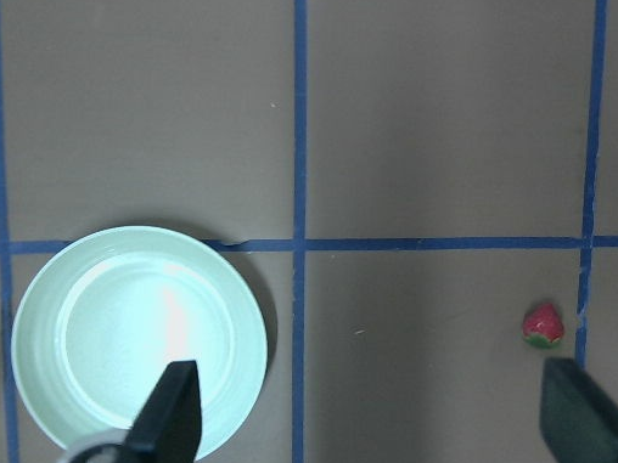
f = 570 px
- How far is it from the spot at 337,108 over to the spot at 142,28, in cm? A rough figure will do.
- 17 cm
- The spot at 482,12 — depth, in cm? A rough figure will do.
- 45 cm
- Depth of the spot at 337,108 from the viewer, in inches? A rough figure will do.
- 18 in
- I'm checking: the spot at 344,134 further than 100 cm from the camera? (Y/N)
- N
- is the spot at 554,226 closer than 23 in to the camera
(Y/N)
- Y
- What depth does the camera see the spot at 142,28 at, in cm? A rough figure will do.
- 45 cm
